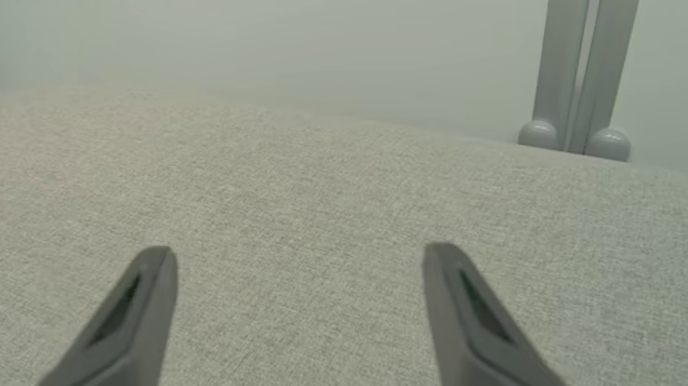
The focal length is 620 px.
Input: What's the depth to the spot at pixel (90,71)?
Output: 959 millimeters
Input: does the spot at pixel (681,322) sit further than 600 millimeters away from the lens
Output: no
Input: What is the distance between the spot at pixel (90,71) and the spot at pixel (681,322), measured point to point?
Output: 918 millimeters
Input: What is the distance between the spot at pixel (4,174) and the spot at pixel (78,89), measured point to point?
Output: 170 millimeters
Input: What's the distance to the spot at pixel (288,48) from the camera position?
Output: 780 millimeters
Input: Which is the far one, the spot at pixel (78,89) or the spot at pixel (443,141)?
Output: the spot at pixel (78,89)
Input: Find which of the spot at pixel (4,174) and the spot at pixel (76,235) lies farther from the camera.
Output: the spot at pixel (4,174)
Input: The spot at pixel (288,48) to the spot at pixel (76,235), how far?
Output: 505 millimeters
